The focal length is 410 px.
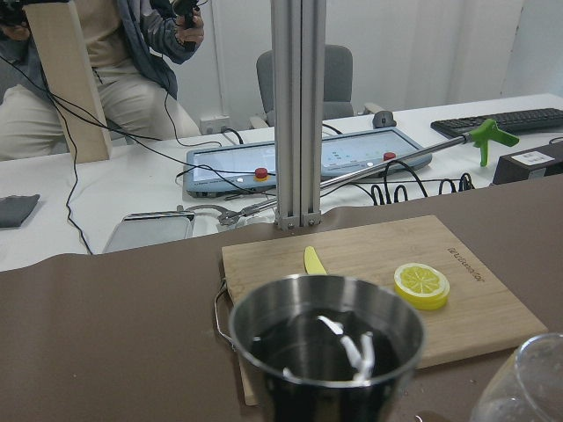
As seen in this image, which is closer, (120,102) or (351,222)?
(351,222)

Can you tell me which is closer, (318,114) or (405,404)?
(405,404)

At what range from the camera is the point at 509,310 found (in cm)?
46.4

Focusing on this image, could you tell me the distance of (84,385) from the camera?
16.35 inches

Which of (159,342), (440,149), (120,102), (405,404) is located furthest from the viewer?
(120,102)

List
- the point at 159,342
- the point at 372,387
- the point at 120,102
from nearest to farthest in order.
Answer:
the point at 372,387 < the point at 159,342 < the point at 120,102

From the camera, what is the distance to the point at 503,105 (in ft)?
4.76

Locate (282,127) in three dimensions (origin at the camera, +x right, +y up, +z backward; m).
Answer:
(0.001, 0.115, -0.548)

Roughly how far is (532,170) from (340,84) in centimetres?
116.8

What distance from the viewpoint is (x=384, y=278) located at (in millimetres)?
513

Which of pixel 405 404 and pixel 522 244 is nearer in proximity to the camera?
pixel 405 404

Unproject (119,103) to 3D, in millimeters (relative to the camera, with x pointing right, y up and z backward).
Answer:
(-559, 378, -1404)

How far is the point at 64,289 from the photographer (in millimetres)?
536

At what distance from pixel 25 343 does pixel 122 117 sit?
43.04 inches

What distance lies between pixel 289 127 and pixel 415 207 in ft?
0.87

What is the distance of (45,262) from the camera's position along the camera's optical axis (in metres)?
0.58

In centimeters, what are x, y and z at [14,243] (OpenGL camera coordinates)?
(-53.0, -5.9, -80.7)

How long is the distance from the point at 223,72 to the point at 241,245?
206.3 cm

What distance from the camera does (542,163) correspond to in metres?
0.87

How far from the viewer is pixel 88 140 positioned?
108.7cm

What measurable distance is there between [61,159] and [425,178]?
3.200 ft

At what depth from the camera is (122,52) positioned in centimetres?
142.3

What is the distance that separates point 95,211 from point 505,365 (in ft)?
2.85
